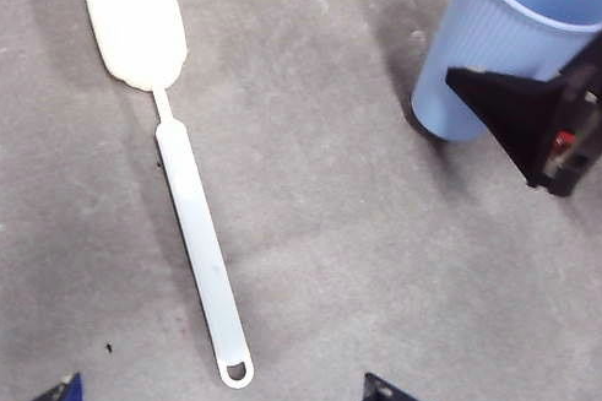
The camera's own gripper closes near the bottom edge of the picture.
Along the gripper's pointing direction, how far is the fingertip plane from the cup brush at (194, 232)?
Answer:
0.205 meters
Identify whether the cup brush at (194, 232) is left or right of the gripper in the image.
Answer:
Left
